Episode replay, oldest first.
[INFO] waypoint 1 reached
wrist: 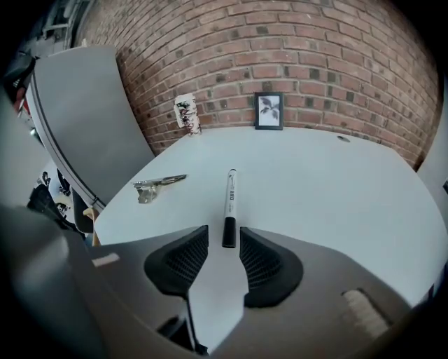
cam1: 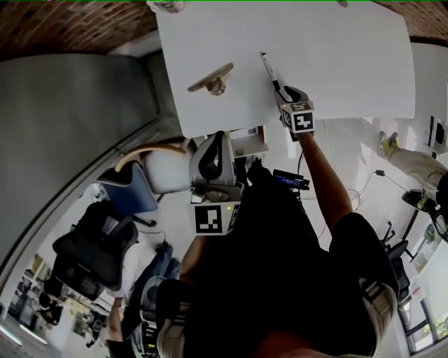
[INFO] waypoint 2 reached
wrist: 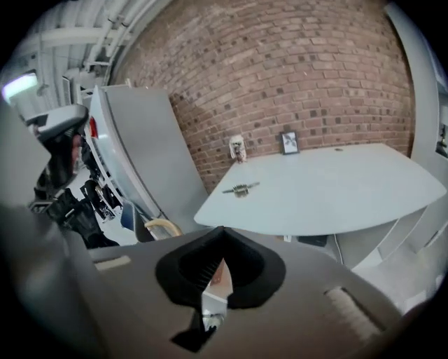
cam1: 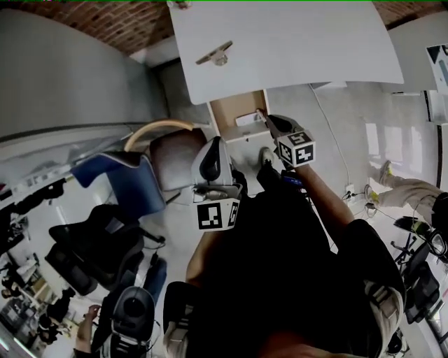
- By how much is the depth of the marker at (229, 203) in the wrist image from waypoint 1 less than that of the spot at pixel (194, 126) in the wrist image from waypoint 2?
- 64.2 cm
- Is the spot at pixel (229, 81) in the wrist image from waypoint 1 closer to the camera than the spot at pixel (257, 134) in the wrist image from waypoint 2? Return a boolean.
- True
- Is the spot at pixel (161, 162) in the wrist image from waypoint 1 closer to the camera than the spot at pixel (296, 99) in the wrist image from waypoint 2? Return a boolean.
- True
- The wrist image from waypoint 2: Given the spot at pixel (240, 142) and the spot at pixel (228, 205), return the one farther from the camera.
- The spot at pixel (240, 142)
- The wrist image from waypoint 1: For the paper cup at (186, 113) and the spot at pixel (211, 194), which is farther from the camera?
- The paper cup at (186, 113)
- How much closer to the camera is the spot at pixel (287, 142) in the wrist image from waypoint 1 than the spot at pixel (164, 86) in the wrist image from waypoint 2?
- 39.3 cm
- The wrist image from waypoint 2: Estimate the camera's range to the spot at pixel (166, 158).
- Roughly 65.9 cm
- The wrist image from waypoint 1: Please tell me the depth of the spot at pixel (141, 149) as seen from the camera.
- Roughly 59.4 cm
